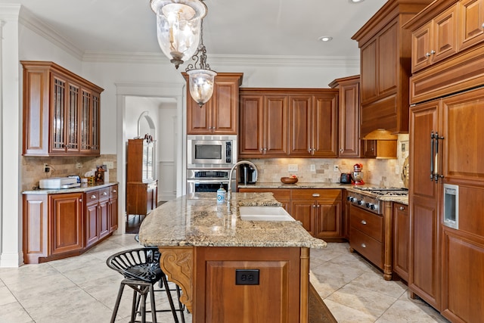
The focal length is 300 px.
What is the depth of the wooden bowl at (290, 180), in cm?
479.7
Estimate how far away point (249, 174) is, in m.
4.910
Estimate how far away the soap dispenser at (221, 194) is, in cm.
269.7
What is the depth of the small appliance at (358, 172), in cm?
477.9
